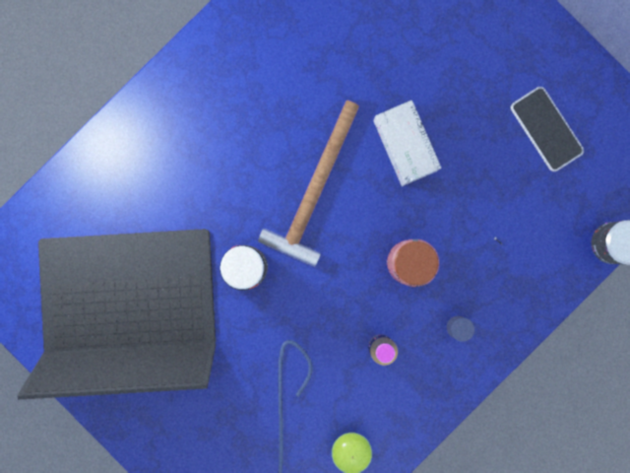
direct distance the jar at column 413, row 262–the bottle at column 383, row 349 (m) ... 0.15
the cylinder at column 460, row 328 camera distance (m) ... 1.84
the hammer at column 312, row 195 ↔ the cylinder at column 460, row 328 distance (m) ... 0.35
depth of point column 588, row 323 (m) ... 2.56
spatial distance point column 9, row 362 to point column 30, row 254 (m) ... 0.74
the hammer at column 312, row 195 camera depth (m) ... 1.89
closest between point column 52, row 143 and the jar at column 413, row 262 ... jar at column 413, row 262
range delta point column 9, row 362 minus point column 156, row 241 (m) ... 0.66
